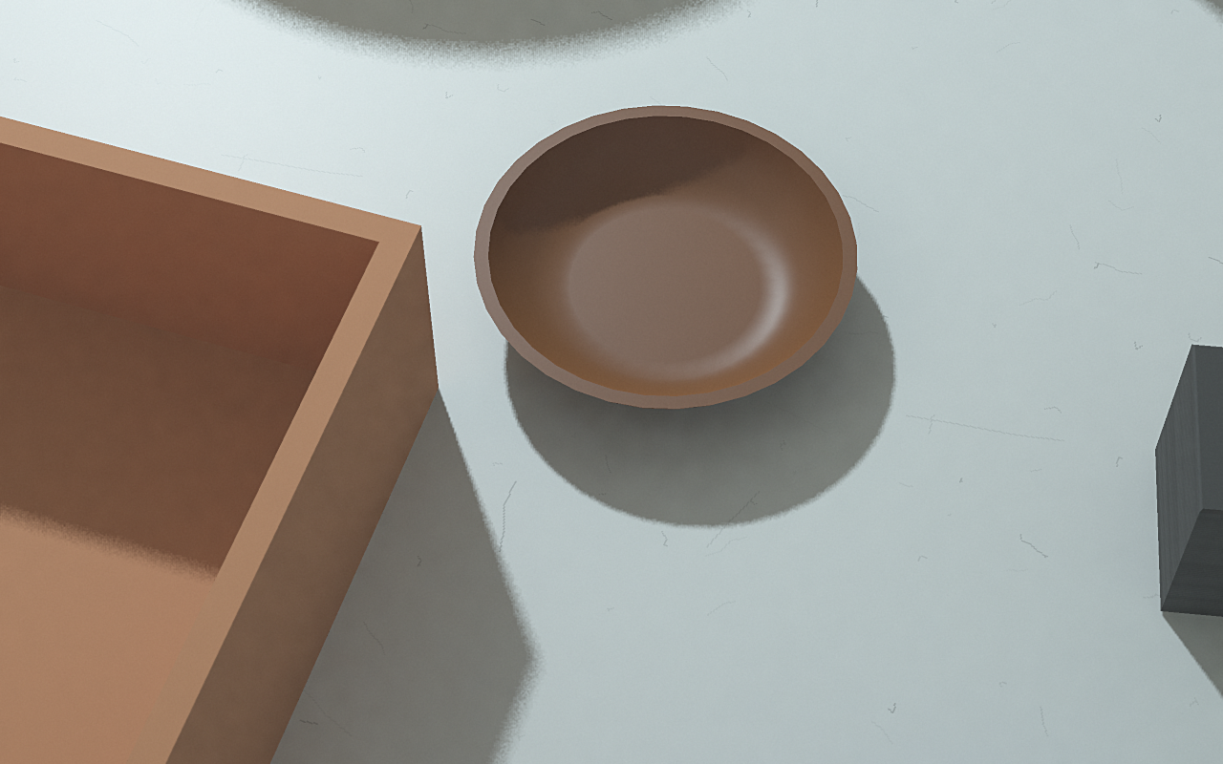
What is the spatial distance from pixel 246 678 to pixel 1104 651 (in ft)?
0.537

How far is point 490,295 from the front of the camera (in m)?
0.479

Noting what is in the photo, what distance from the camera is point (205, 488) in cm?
46.8

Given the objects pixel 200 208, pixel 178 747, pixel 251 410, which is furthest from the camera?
pixel 251 410

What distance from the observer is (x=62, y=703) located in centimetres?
44.1

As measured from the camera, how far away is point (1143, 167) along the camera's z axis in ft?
1.703

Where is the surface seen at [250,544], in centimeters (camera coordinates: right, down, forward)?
(-6.2, 2.8, 40.2)

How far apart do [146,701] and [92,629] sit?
0.064ft

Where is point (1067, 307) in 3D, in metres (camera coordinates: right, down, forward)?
(0.097, -0.016, 0.497)

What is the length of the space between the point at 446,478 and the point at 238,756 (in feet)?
0.264

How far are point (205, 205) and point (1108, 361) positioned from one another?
0.617 feet

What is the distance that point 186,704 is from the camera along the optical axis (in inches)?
15.13

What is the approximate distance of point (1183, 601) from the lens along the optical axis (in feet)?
1.479

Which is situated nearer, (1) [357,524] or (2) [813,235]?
(1) [357,524]

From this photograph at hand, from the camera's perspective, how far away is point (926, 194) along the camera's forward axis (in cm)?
51.5

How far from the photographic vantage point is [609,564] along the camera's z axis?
1.514 feet

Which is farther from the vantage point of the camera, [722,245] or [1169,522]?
[722,245]
